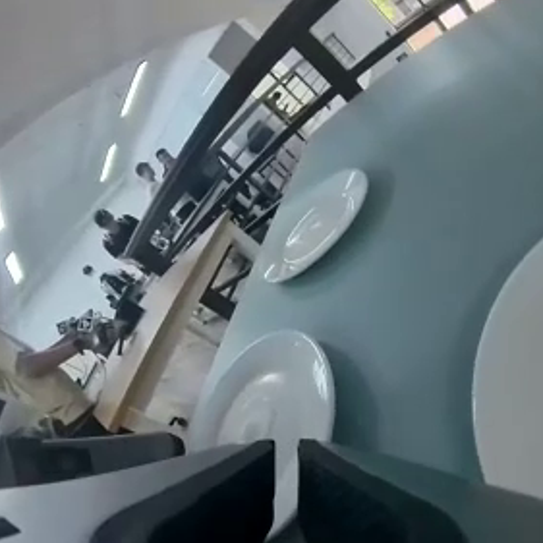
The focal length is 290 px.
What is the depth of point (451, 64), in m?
0.29
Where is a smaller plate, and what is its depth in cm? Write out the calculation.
Location: (317, 217)
Edge pixels: (267, 267), (361, 173)
Apparent size = sqrt((361 - 267)^2 + (267 - 173)^2) = 133 px
Actual size ≈ 14.3 cm
Depth = focal length * actual size / apparent size = 290 * 14.3 / 133 = 31.2 cm
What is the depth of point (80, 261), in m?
5.23
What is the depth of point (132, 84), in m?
3.82
